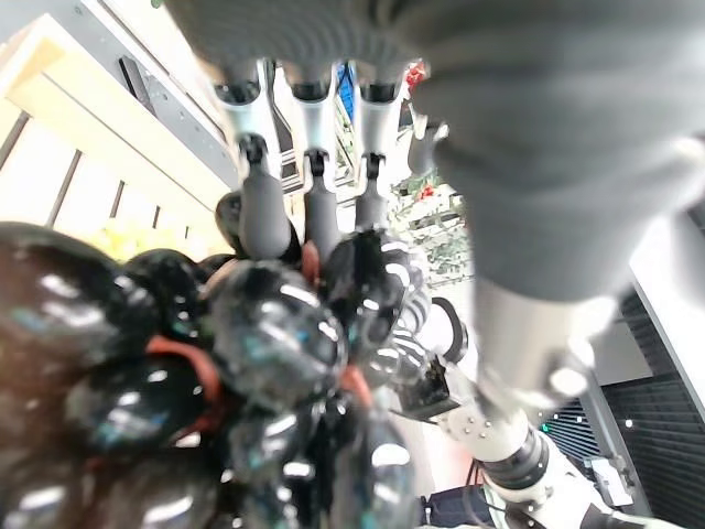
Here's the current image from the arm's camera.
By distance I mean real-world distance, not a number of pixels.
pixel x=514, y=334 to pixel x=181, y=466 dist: 3.2 inches
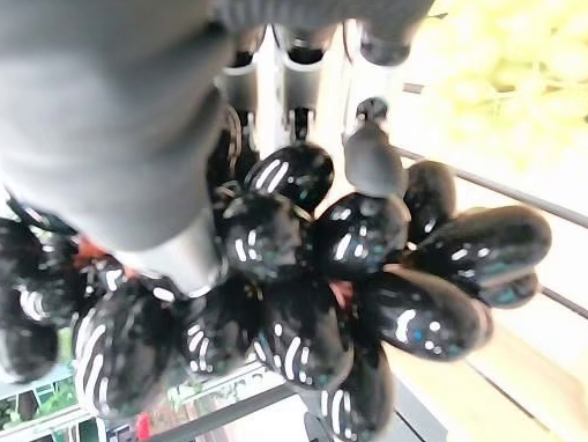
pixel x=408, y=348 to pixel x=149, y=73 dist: 2.8 inches
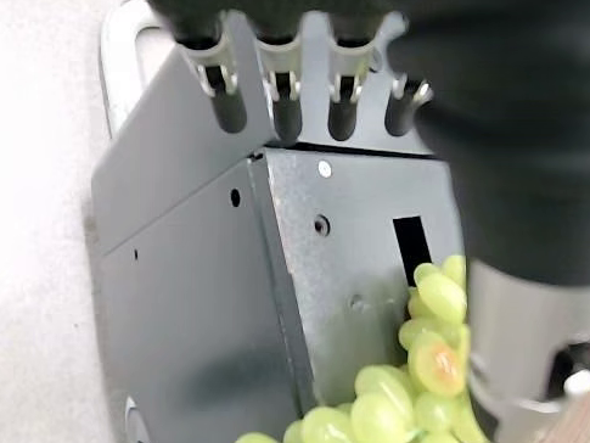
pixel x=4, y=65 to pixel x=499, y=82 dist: 27.8 inches
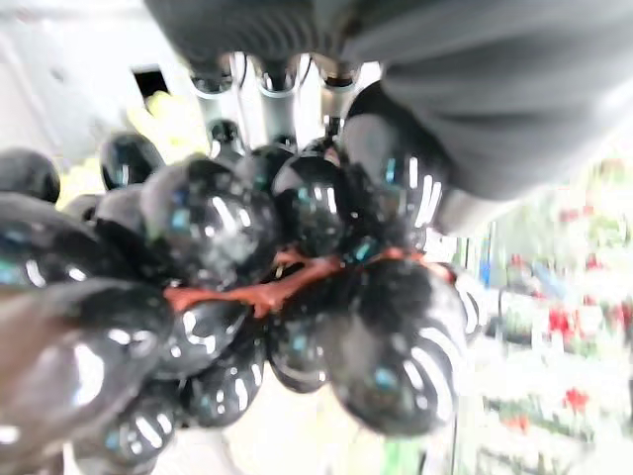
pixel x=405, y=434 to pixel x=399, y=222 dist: 1.8 inches
